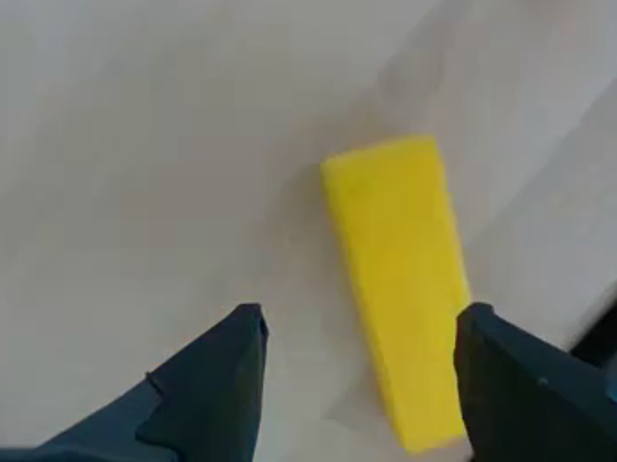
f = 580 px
Input: What's the camera depth reading for the yellow bar block in millimetres? Just the number.
Output: 131
Input: For my lab report, what is the width of the yellow bar block in millimetres? Just the number.
Output: 27
